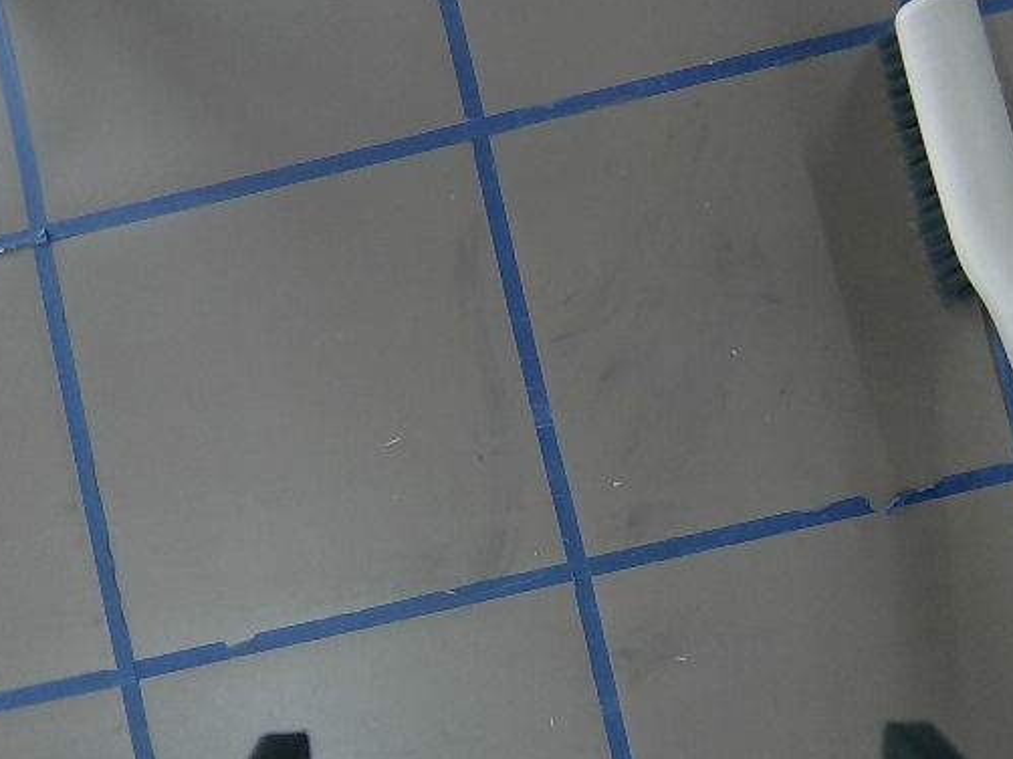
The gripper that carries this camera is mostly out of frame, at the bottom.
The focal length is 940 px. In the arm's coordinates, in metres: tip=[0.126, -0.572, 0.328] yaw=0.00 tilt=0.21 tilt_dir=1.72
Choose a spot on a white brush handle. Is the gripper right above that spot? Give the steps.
White brush handle: pixel (955, 91)
Going straight down, the gripper lands at: (574, 587)
Gap right in the picture ≈ 0.182 m
Gap up in the picture ≈ 0.229 m
Picture right, in the arm's axes = (cos(yaw), sin(yaw)) = (cos(0.00), sin(0.00)) = (1.000, 0.000)
Picture up, in the arm's axes = (-sin(yaw), cos(yaw)) = (0.000, 1.000)
Move = gap right * picture right + gap up * picture up = 0.182 * (1.000, 0.000) + 0.229 * (0.000, 1.000) = (0.182, 0.229) m
New position = tip + move = (0.126, -0.572) + (0.182, 0.229) = (0.308, -0.343) m
Length of the move = sqrt(0.182^2 + 0.229^2) = 0.293 m
Lined up (within 0.02 m)? 0.293 >= 0.02, so no
